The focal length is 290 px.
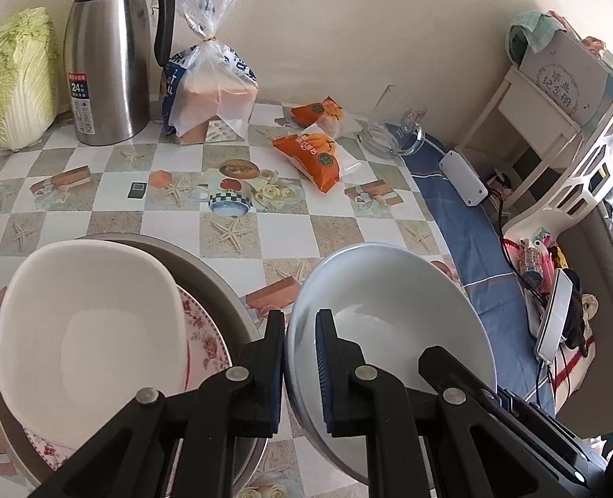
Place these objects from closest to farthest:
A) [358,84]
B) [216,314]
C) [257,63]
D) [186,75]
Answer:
[216,314] → [186,75] → [257,63] → [358,84]

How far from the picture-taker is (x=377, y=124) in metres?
0.452

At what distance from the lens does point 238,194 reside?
1.086 ft

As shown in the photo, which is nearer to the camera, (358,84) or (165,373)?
(165,373)

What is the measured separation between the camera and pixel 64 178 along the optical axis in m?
0.261

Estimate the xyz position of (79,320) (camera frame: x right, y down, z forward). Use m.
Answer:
(-0.134, 0.044, 0.129)

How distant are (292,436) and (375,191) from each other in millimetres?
341

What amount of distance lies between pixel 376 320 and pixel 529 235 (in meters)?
0.587

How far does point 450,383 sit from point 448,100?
0.633 m

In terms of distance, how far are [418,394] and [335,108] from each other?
1.530 feet

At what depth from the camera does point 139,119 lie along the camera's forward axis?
329mm

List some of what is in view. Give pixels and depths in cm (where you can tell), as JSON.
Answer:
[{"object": "phone", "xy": [557, 321]}, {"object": "grey metal dish", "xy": [223, 288], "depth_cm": 21.0}, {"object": "steel thermos", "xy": [110, 57], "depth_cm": 22.2}, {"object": "white bowl", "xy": [86, 335], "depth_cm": 12.9}, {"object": "cabbage", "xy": [15, 76]}, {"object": "glass mug", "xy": [397, 123]}]

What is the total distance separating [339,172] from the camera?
0.378 metres

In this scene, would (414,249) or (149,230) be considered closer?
(149,230)

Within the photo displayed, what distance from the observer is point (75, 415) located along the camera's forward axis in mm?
115

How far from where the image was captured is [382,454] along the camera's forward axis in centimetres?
5.0

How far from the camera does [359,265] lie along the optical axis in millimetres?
135

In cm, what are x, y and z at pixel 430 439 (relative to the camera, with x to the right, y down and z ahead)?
(3.5, 5.4, 6.3)
